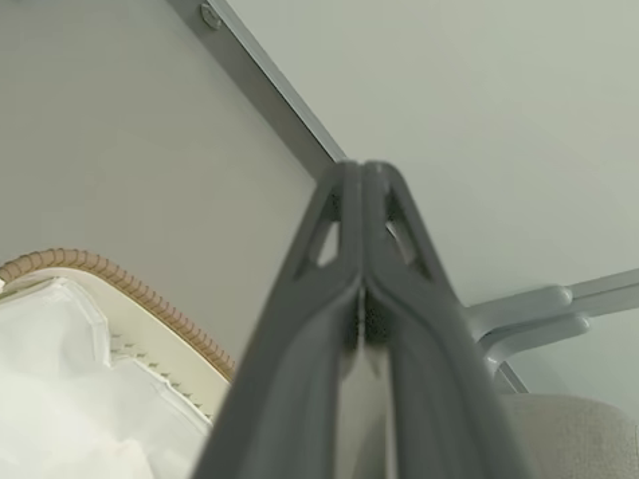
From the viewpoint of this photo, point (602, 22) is 64.5cm away.
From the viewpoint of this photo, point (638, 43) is 65.4cm away.
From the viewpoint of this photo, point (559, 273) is 91.9cm away.
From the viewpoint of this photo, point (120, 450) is 53.8cm away.
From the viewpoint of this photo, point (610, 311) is 95.5cm away.
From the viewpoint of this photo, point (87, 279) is 44.0cm away.
